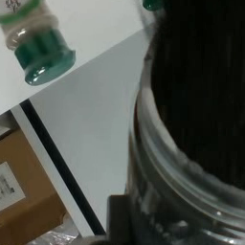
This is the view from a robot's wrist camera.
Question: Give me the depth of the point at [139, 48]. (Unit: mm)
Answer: around 916 mm

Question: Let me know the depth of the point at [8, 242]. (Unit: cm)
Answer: around 127.5 cm

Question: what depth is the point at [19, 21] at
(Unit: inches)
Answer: around 14.4 in

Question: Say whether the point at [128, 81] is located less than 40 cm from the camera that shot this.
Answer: no

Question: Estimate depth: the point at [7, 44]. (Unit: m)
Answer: around 0.378 m

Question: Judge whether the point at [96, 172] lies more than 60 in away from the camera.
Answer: no

